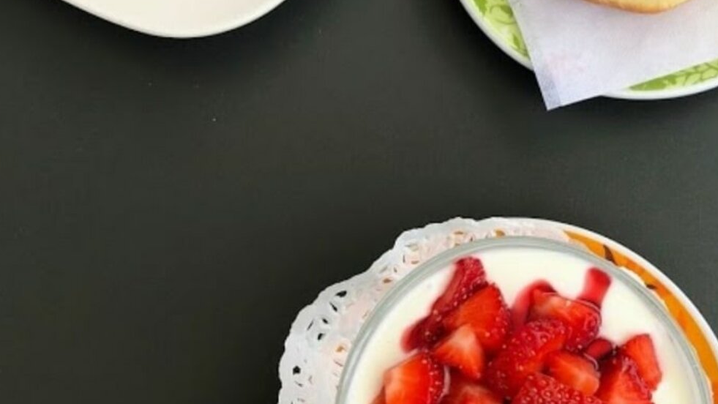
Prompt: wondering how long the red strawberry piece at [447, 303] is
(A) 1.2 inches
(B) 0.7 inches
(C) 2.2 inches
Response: A

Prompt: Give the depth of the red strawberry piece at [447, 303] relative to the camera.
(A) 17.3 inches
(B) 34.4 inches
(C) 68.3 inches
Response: A

